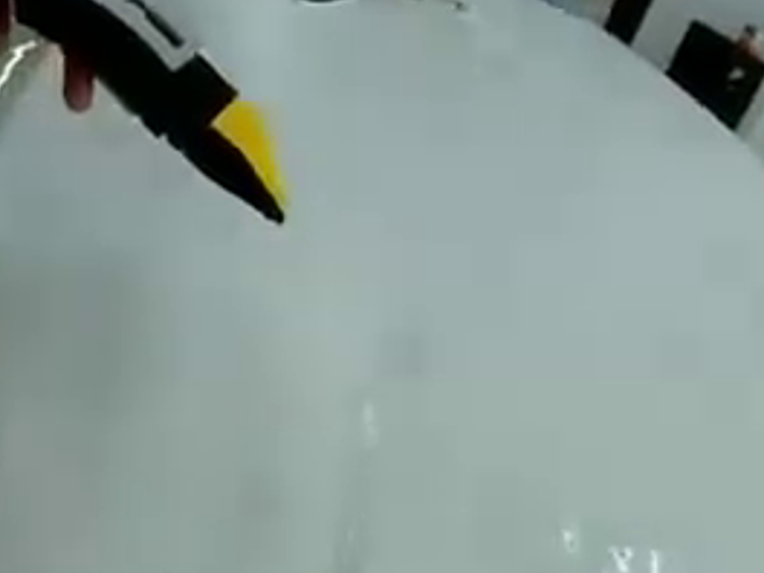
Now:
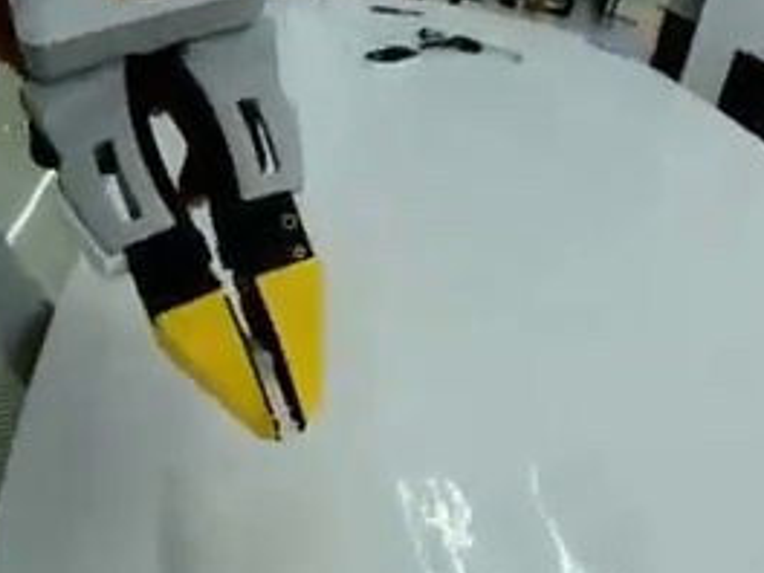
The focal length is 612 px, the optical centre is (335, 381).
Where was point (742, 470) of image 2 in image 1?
[643, 440]
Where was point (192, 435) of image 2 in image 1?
[62, 377]
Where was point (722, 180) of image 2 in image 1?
[657, 144]
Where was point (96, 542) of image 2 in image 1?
out of view
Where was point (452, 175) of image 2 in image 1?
[369, 118]
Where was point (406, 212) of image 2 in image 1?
[313, 153]
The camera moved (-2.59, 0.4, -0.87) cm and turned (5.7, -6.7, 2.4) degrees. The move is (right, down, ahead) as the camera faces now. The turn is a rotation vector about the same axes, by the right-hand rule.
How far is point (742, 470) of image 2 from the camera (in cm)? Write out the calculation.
In image 1: (643, 440)
Lens distortion: too large to triangulate
Depth by eye ≈ 30.9 cm
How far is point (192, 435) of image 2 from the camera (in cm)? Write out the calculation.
In image 1: (62, 377)
Lens distortion: too large to triangulate
Depth by eye ≈ 27.9 cm
